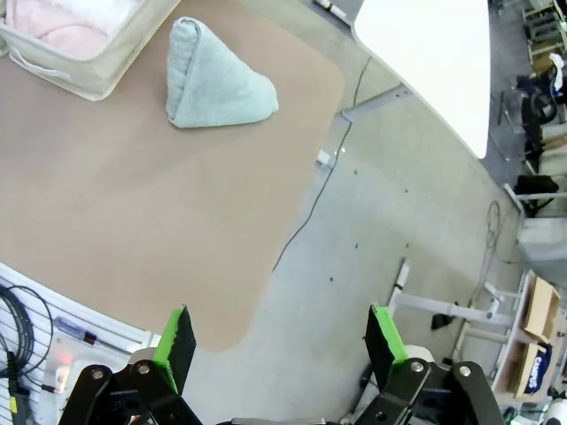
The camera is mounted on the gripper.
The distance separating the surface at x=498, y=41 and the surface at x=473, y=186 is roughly 2.3 metres.
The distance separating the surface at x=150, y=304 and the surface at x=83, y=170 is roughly 0.2 metres.
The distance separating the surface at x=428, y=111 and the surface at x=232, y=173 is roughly 2.1 metres.
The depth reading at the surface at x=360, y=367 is 1.8 metres.
